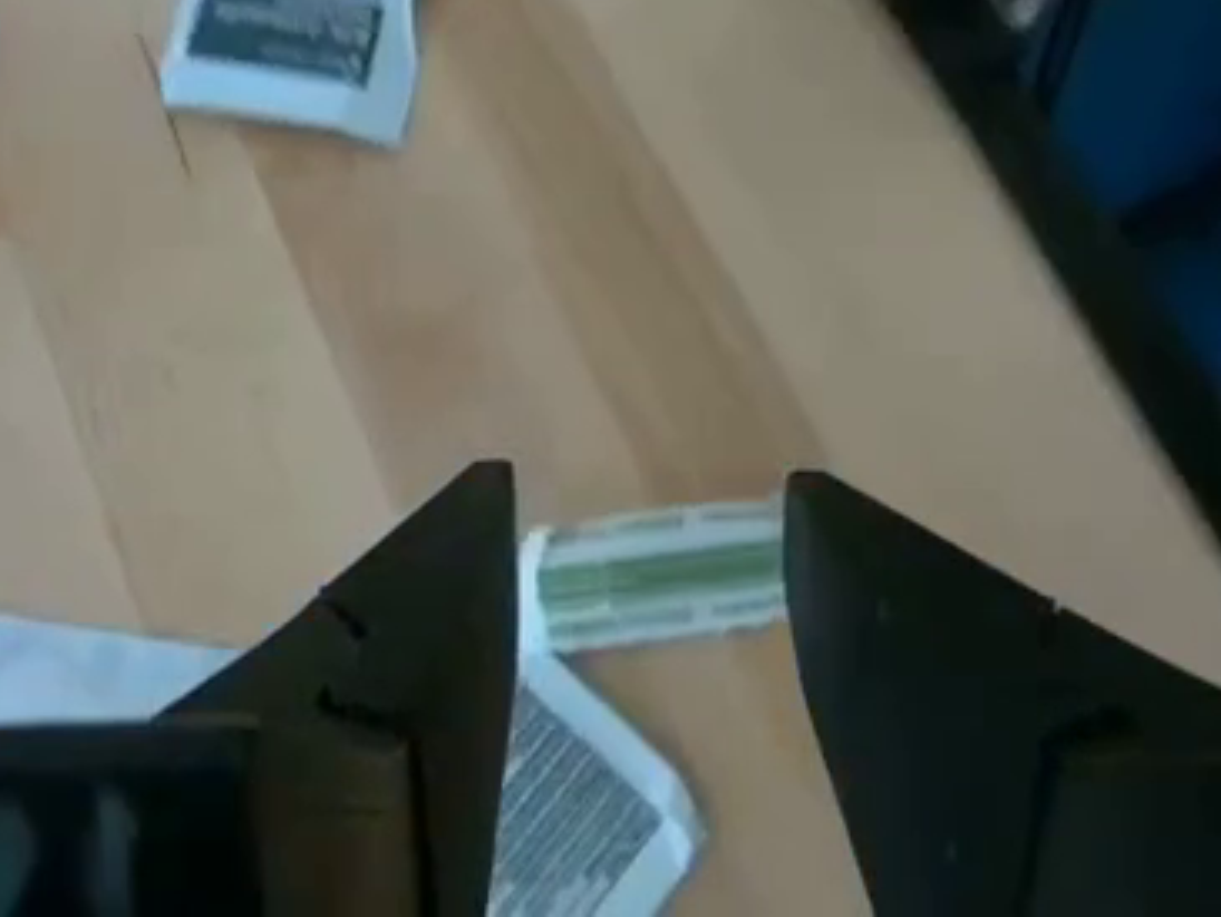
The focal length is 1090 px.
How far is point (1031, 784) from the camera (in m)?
0.061
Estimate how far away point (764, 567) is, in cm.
19.5
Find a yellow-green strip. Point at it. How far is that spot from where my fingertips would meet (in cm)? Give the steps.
Where the fingertips would meet: pixel (665, 513), depth ≈ 11.0 cm
Yellow-green strip: pixel (653, 573), depth ≈ 19.2 cm
Forward = object depth − fingertip depth = 19.2 − 11.0 = 8.2 cm
Right of the fingertips ≈ 0.6 cm
Down from the fingertips ≈ 2.5 cm
Straight-line distance = √(forward² + right² + down²) = √(8.2² + 0.6² + 2.5²) = 8.6 cm
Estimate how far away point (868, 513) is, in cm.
9.4
